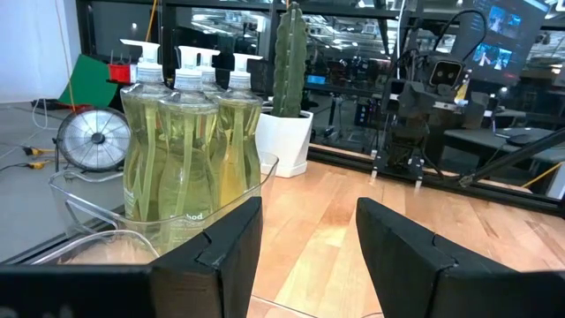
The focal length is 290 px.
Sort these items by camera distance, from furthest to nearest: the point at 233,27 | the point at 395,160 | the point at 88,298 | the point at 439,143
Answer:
the point at 233,27, the point at 439,143, the point at 395,160, the point at 88,298

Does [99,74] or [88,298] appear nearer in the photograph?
[88,298]

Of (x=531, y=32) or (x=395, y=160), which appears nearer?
(x=395, y=160)

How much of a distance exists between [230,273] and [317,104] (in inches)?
156.97

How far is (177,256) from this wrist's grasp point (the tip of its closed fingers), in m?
0.057

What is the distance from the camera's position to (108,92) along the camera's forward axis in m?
3.400

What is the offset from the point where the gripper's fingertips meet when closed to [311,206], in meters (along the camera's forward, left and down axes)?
(0.436, -0.039, 0.066)

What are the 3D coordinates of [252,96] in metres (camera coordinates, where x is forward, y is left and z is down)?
(0.371, 0.042, -0.084)

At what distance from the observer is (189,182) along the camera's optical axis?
1.080 ft

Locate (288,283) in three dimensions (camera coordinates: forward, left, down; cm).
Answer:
(34.6, -0.4, 14.8)

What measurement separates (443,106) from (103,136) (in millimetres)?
2646

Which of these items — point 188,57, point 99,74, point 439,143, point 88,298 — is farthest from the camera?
point 99,74

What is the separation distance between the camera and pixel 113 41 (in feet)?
13.328

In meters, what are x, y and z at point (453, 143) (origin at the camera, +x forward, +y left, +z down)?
(1.175, -0.696, -0.075)

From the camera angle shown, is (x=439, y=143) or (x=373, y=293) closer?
(x=373, y=293)

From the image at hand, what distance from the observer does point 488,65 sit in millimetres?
1301

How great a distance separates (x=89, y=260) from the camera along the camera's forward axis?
1.100 ft

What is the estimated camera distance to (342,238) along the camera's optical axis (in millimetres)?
454

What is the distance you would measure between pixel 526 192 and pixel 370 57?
3205 mm

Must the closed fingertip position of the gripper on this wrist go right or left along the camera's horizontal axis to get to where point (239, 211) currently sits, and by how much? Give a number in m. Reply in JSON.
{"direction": "left", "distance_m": 0.025}

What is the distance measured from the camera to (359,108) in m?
3.635

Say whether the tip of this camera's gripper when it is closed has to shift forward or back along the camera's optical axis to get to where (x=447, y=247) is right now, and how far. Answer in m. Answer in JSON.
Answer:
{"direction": "back", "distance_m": 0.043}

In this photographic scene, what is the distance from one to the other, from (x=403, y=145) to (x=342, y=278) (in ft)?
1.486

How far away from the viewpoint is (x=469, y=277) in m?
0.052

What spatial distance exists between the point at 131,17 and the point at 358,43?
10.201 feet

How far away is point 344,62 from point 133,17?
294.6cm

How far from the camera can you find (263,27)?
12.505ft
